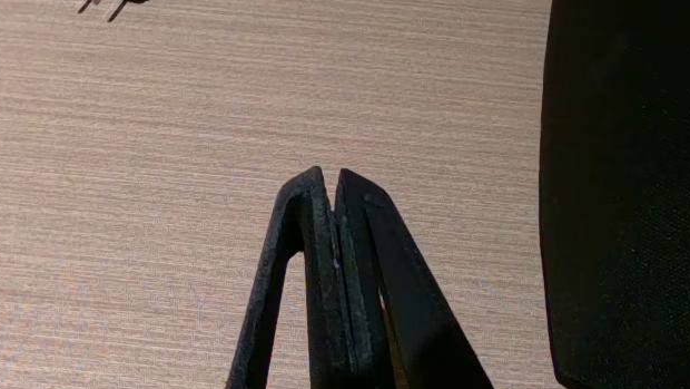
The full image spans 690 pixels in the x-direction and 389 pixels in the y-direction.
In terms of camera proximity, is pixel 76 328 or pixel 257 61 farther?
pixel 257 61

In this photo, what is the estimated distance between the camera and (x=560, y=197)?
22.6 cm

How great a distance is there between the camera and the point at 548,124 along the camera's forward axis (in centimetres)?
25.3

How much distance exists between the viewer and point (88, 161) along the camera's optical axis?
0.230 meters

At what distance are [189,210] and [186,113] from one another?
41 mm

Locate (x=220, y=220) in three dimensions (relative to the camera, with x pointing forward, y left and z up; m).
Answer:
(0.224, 0.040, -0.008)

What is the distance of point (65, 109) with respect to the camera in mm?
241

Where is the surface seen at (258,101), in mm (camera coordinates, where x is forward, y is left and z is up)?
(254, 31, 33)

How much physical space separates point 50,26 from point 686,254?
0.738ft

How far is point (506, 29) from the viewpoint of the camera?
293mm

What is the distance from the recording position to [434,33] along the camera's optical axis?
286 mm

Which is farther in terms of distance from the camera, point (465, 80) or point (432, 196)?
point (465, 80)

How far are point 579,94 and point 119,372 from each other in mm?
162

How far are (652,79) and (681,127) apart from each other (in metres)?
0.022

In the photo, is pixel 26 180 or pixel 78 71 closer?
pixel 26 180

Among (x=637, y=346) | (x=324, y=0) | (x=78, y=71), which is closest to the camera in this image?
(x=637, y=346)

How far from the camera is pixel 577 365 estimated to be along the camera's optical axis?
7.79 inches

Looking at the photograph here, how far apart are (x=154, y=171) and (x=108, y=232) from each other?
0.027 metres

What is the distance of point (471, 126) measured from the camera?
26.0 cm

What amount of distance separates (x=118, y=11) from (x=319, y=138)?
0.320 ft

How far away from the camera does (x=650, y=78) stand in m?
0.193

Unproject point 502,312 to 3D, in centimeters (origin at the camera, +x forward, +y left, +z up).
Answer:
(21.9, -4.6, -3.5)

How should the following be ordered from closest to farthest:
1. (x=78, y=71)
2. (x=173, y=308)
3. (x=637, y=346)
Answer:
(x=637, y=346), (x=173, y=308), (x=78, y=71)
